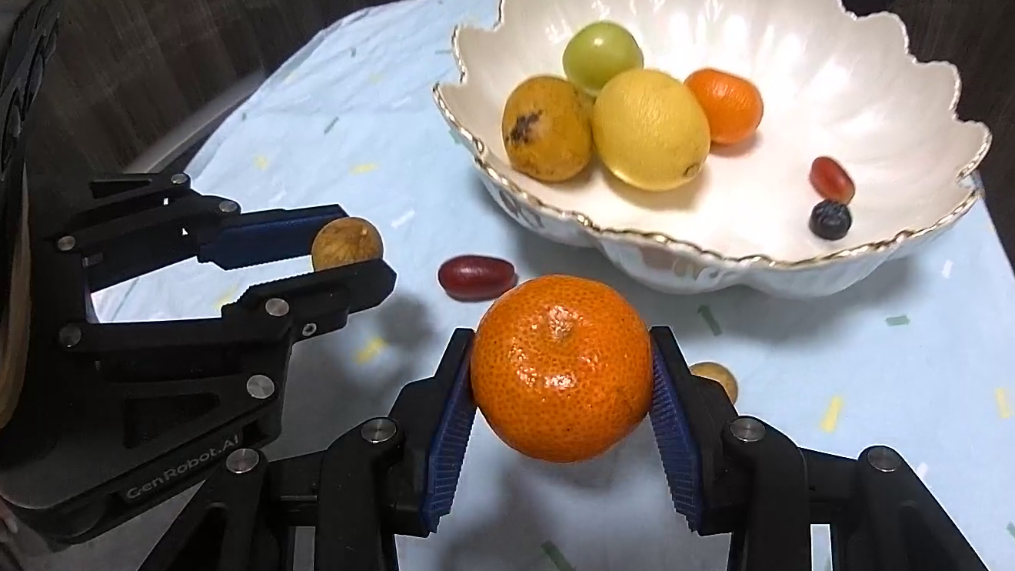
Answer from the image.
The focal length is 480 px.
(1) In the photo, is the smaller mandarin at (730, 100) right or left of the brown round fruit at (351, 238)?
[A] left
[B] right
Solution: [B]
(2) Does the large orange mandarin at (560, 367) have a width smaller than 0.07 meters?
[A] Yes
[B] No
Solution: [A]
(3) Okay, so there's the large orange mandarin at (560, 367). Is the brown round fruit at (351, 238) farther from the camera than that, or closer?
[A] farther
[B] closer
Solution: [A]
